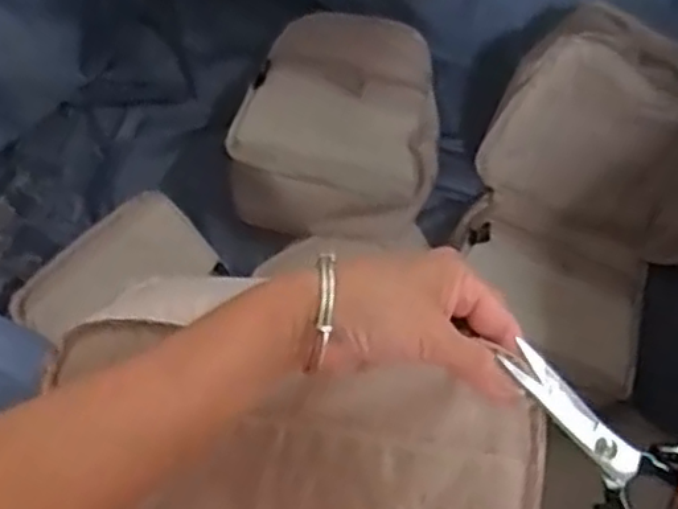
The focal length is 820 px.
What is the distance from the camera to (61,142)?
1338 mm

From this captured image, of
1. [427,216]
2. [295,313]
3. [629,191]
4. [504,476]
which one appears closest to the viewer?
[295,313]

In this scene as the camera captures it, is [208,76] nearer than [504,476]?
No

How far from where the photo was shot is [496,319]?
438 mm

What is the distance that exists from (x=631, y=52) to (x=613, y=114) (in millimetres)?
87

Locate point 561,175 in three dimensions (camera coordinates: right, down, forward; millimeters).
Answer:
(330, -118, 1247)

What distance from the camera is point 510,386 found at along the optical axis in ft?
1.417

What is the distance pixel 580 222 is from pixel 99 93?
79.0 cm

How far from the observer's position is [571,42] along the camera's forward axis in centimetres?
112.6

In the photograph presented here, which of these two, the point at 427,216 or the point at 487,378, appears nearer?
the point at 487,378

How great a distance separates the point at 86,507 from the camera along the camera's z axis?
0.334 metres

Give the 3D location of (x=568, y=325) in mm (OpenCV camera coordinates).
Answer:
(311, 97, 1132)

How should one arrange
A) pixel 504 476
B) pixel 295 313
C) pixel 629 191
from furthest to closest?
pixel 629 191 → pixel 504 476 → pixel 295 313

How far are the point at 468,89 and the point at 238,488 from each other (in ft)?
3.319

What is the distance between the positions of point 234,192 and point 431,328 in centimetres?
91.0

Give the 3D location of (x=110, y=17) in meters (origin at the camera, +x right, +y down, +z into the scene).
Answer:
(-0.384, -0.397, 1.374)

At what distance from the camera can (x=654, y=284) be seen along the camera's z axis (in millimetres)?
1294

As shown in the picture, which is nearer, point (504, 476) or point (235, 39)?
point (504, 476)

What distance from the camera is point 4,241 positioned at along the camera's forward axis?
129.3 cm

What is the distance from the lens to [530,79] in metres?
1.181

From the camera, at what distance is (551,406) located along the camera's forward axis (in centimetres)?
43.0

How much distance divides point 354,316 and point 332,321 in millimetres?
11

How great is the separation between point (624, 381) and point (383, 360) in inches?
30.03
